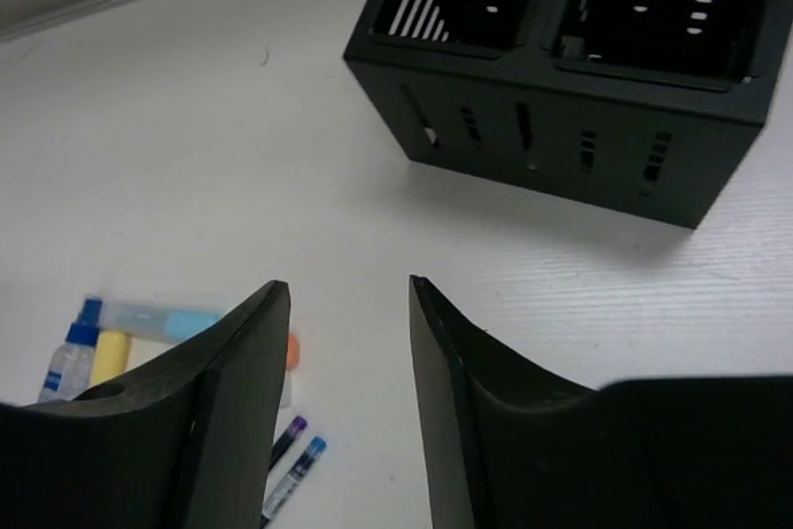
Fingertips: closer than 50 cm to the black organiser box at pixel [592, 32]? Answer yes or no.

Yes

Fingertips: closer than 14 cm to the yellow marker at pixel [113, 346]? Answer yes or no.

No

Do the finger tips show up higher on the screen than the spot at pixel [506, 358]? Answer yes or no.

Yes

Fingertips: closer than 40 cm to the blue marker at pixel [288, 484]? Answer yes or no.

Yes

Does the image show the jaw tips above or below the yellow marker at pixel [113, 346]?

Above

